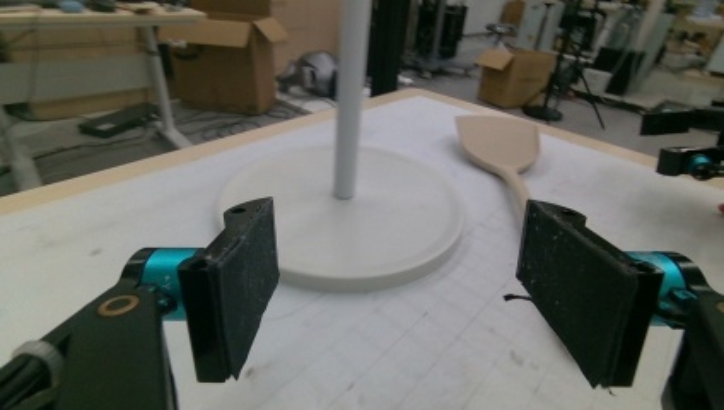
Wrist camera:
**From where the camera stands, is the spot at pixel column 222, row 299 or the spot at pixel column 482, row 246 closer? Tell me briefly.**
The spot at pixel column 222, row 299 is in front.

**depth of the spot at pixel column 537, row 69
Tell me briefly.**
251.2 centimeters or so.

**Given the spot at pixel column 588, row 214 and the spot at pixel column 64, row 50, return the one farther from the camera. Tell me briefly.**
The more distant is the spot at pixel column 64, row 50.

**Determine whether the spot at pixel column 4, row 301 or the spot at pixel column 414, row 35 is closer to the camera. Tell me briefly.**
Pretty sure it's the spot at pixel column 4, row 301.

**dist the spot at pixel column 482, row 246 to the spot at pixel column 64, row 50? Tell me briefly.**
Close to 213.3 centimeters.

